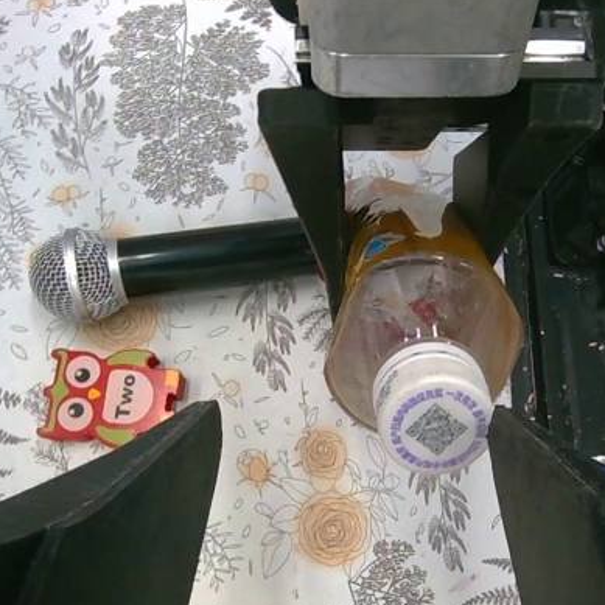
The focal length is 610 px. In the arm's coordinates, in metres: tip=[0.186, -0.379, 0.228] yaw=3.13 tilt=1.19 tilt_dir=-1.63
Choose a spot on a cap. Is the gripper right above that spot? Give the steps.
Cap: at (433, 403)
Going straight down, the gripper lands at: (314, 489)
Offset right in the picture ~ 0.018 m
Offset up in the picture ~ 0.003 m
Picture right, in the arm's axes = (cos(yaw), sin(yaw)) = (cos(3.13), sin(3.13)) = (-1.000, 0.012)
Picture up, in the arm's axes = (-sin(yaw), cos(yaw)) = (-0.012, -1.000)
Move = offset right * picture right + offset up * picture up = 0.018 * (-1.000, 0.012) + 0.003 * (-0.012, -1.000) = (-0.018, -0.003) m
Target = tip + move = (0.186, -0.379) + (-0.018, -0.003) = (0.168, -0.382) m
Length of the move = sqrt((-0.018)**2 + (-0.003)**2) = 0.018 m
Lined up (within 0.02 m)? 0.018 < 0.02, so yes
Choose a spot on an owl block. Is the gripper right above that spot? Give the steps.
Owl block: at (112, 398)
Going straight down, the gripper lands at: (314, 489)
Offset right in the picture ~ -0.110 m
Offset up in the picture ~ 0.043 m
Picture right, in the arm's axes = (cos(yaw), sin(yaw)) = (cos(3.13), sin(3.13)) = (-1.000, 0.012)
Picture up, in the arm's axes = (-sin(yaw), cos(yaw)) = (-0.012, -1.000)
Move = offset right * picture right + offset up * picture up = -0.110 * (-1.000, 0.012) + 0.043 * (-0.012, -1.000) = (0.109, -0.044) m
Target = tip + move = (0.186, -0.379) + (0.109, -0.044) = (0.295, -0.423) m
Length of the move = sqrt(0.109**2 + (-0.044)**2) = 0.118 m
Lined up (within 0.02 m)? 0.118 >= 0.02, so no
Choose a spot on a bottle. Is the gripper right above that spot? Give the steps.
Bottle: at (426, 333)
Going straight down, the gripper lands at: (314, 489)
Offset right in the picture ~ 0.022 m
Offset up in the picture ~ 0.027 m
Picture right, in the arm's axes = (cos(yaw), sin(yaw)) = (cos(3.13), sin(3.13)) = (-1.000, 0.012)
Picture up, in the arm's axes = (-sin(yaw), cos(yaw)) = (-0.012, -1.000)
Move = offset right * picture right + offset up * picture up = 0.022 * (-1.000, 0.012) + 0.027 * (-0.012, -1.000) = (-0.022, -0.027) m
Target = tip + move = (0.186, -0.379) + (-0.022, -0.027) = (0.164, -0.406) m
Length of the move = sqrt((-0.022)**2 + (-0.027)**2) = 0.035 m
Lined up (within 0.02 m)? 0.035 >= 0.02, so no
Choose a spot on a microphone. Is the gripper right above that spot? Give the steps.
Microphone: at (84, 274)
Going straight down, the gripper lands at: (314, 489)
Offset right in the picture ~ -0.122 m
Offset up in the picture ~ 0.100 m
Picture right, in the arm's axes = (cos(yaw), sin(yaw)) = (cos(3.13), sin(3.13)) = (-1.000, 0.012)
Picture up, in the arm's axes = (-sin(yaw), cos(yaw)) = (-0.012, -1.000)
Move = offset right * picture right + offset up * picture up = -0.122 * (-1.000, 0.012) + 0.100 * (-0.012, -1.000) = (0.121, -0.101) m
Target = tip + move = (0.186, -0.379) + (0.121, -0.101) = (0.307, -0.480) m
Length of the move = sqrt(0.121**2 + (-0.101)**2) = 0.158 m
Lined up (within 0.02 m)? 0.158 >= 0.02, so no
